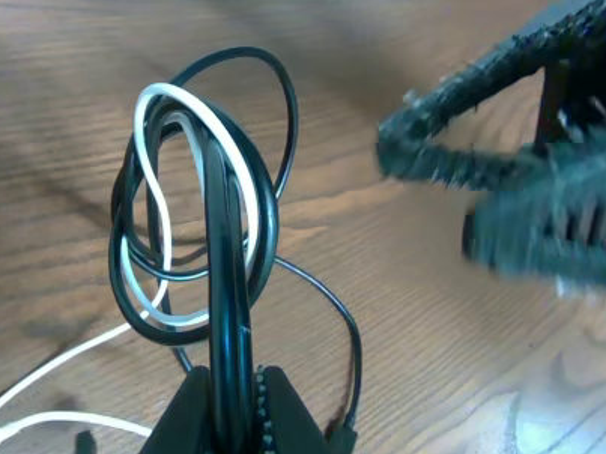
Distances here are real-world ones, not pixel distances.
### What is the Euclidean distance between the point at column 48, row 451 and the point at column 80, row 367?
4.0 centimeters

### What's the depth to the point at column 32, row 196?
24.7 centimeters

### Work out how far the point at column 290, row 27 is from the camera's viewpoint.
41.3 centimeters

